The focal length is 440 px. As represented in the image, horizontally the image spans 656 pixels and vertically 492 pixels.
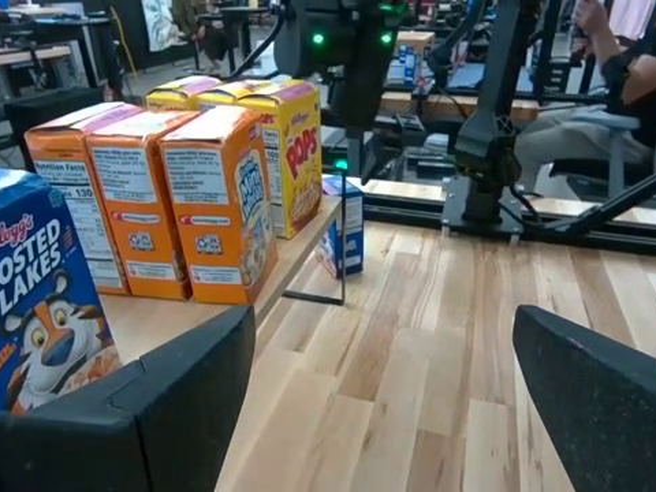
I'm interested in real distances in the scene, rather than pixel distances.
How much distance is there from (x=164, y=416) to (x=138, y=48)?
5.28 m

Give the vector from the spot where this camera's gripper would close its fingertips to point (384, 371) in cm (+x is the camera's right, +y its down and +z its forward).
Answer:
(4.4, 11.1, 35.3)

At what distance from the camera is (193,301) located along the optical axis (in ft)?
1.07

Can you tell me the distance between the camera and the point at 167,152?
0.881 ft

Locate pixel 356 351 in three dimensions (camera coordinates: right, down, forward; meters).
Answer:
(0.031, 0.117, 0.488)

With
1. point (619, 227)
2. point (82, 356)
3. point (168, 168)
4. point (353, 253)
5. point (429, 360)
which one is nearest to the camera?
point (82, 356)

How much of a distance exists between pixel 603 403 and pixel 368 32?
1.446ft

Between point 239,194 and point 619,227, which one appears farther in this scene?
point 619,227

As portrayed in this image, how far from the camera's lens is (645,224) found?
687 millimetres

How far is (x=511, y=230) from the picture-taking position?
681 millimetres

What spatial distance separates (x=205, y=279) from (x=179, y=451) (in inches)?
9.80

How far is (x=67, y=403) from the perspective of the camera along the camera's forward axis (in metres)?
0.06

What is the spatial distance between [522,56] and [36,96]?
3.53 metres

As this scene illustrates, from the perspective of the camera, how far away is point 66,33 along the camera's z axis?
366.7 centimetres

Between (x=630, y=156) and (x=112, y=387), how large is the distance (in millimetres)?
1664

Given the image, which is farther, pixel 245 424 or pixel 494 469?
pixel 245 424

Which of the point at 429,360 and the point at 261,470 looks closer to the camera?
the point at 261,470

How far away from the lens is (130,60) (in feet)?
14.68

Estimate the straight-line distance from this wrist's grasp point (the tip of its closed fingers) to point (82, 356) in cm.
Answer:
19.4

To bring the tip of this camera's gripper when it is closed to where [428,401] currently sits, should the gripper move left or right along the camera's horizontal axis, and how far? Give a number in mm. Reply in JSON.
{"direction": "right", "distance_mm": 83}

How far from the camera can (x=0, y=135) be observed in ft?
10.92

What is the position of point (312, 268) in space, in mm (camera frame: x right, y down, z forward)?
(-22, 33, 640)

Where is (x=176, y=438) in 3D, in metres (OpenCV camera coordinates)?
(-0.023, 0.030, 0.069)

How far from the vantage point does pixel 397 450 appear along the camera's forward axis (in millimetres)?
380

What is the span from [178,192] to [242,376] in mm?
207

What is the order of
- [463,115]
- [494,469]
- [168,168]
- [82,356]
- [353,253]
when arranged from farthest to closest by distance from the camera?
[463,115], [353,253], [494,469], [168,168], [82,356]

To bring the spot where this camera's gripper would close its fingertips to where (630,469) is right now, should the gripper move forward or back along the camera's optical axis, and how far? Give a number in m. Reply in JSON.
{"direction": "back", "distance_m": 0.042}
